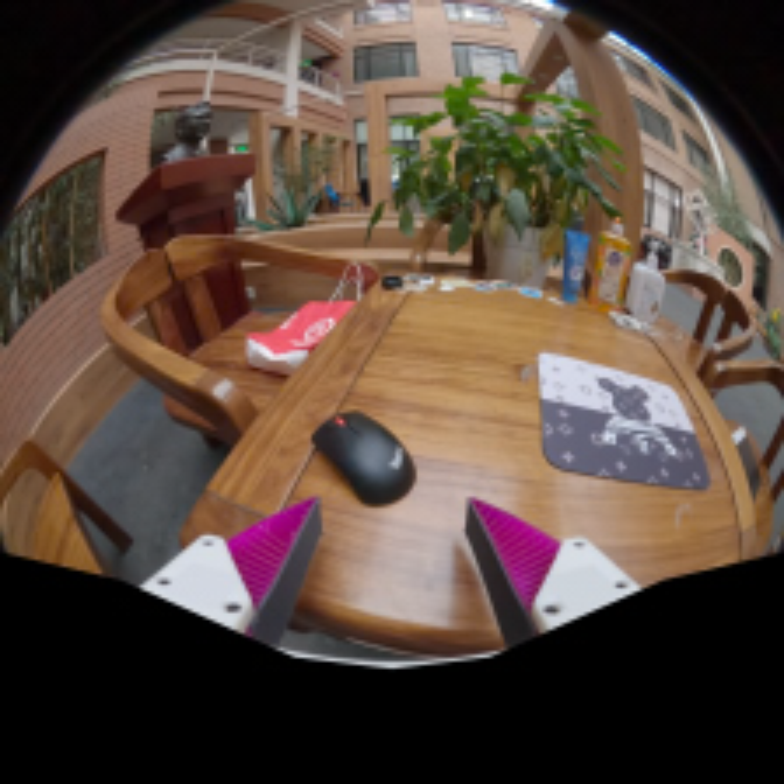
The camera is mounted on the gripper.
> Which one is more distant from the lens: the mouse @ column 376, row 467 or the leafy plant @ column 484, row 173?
The leafy plant
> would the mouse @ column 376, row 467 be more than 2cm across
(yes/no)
Yes
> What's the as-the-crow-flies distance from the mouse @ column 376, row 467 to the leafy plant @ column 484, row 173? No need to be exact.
Approximately 104cm
